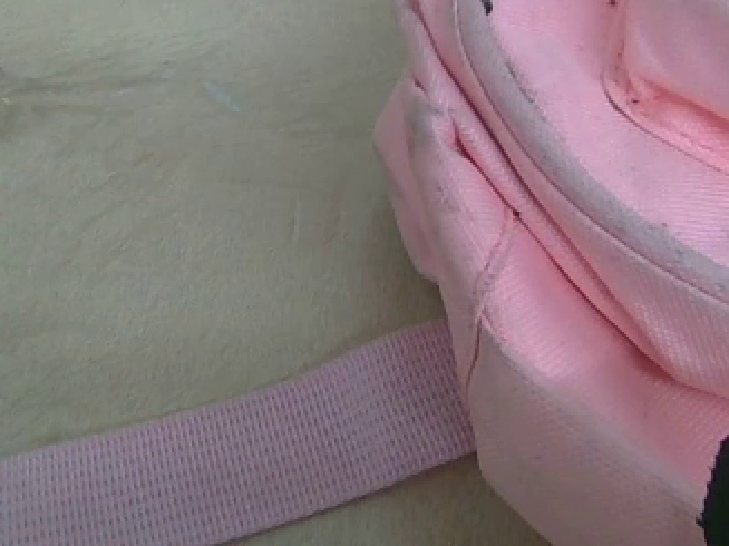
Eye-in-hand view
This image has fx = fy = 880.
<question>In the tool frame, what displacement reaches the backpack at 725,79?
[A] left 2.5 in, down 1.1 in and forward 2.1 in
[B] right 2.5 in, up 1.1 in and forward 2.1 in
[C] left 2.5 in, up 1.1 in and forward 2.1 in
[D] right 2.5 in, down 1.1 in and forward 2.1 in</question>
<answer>[B] right 2.5 in, up 1.1 in and forward 2.1 in</answer>
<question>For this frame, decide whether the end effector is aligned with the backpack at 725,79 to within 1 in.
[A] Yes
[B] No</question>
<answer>[B] No</answer>
